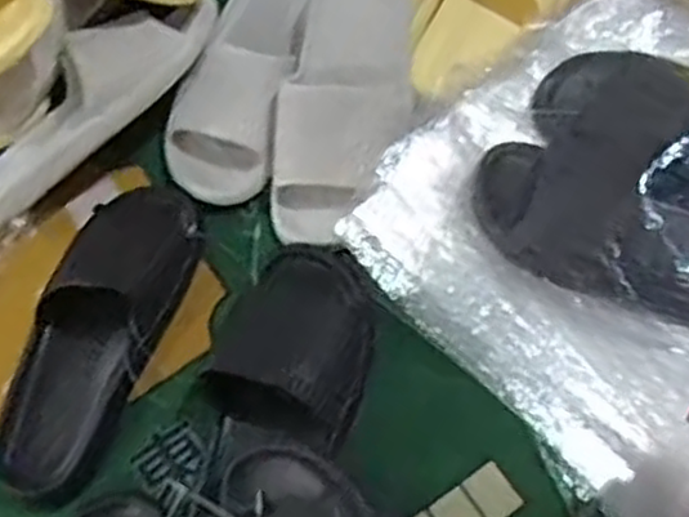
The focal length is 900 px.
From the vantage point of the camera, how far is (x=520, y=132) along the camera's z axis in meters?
0.722

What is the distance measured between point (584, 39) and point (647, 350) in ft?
0.906

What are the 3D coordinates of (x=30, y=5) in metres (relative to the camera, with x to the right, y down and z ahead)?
(-0.241, -0.195, 0.730)

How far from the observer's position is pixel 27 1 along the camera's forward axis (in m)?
0.729

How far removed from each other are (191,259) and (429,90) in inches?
9.33

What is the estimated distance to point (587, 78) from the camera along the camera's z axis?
691mm

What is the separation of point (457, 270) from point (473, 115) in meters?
0.133

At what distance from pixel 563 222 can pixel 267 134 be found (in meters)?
0.249

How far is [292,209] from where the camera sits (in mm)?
729

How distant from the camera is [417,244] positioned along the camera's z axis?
0.679m

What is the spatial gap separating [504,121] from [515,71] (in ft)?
0.146

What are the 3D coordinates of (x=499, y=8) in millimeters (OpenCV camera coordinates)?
(134, -215, 772)

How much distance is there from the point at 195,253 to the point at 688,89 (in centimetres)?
40.0

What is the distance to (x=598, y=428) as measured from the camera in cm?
63.1

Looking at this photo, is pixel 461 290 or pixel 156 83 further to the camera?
pixel 156 83

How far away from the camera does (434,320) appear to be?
2.236ft

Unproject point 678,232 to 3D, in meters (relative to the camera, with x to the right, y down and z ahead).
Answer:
(0.238, -0.018, 0.622)

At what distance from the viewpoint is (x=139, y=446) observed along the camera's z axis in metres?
0.694

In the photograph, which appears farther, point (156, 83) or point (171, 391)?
point (156, 83)

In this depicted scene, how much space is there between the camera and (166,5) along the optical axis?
753 millimetres
